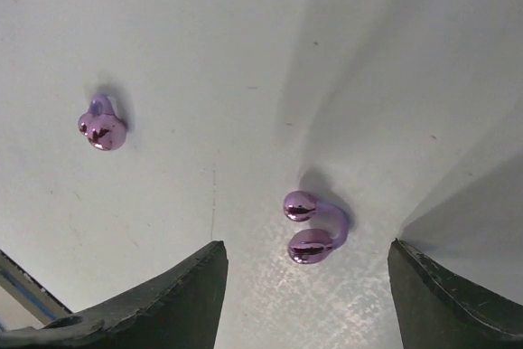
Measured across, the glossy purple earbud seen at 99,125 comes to 1.8 cm.
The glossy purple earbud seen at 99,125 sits 18.9 cm from the camera.
